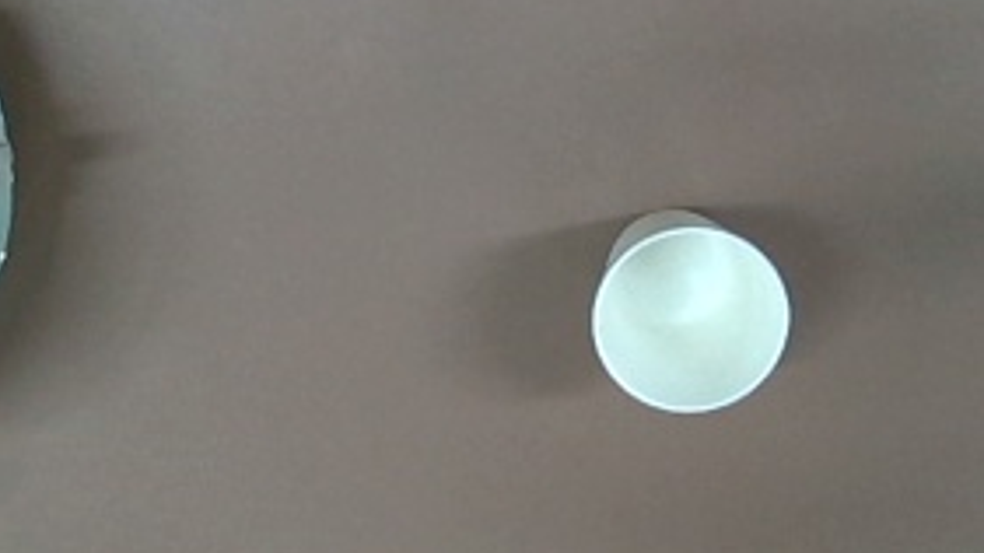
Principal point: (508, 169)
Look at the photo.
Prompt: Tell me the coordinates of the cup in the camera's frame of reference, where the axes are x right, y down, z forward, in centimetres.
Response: (7.0, 5.7, 53.3)

